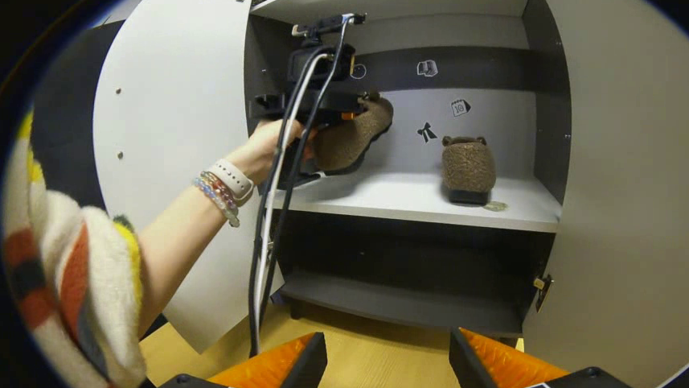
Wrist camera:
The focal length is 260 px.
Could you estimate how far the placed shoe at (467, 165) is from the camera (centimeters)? 28
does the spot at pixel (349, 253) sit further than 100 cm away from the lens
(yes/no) No
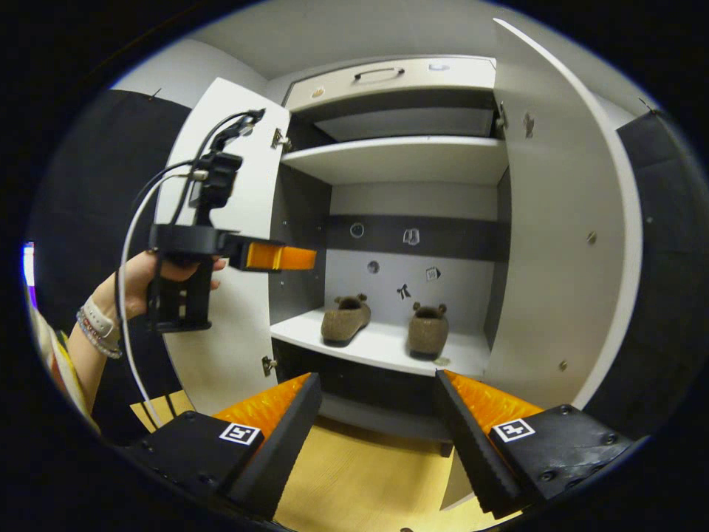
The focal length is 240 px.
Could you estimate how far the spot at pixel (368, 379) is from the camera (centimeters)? 60
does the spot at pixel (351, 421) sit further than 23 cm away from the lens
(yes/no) Yes
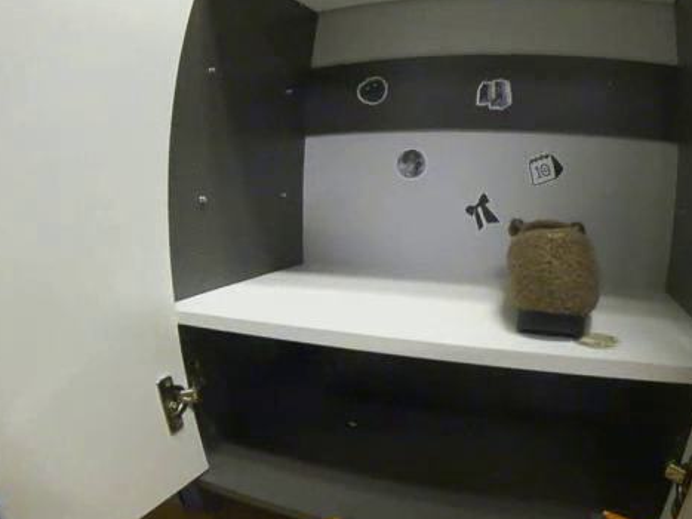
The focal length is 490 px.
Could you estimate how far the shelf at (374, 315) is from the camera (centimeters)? 40
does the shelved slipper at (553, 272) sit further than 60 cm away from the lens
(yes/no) No
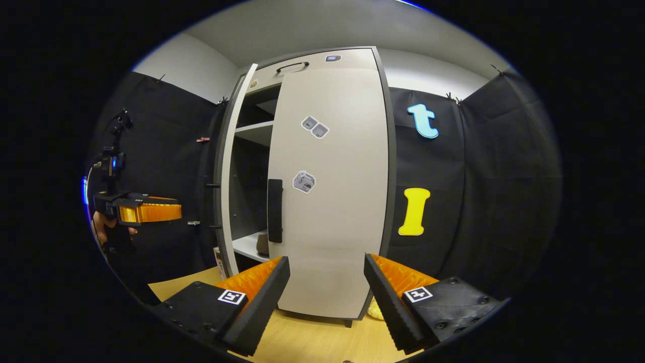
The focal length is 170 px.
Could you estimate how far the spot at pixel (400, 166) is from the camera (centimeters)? 85
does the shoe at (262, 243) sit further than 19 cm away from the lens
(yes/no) Yes
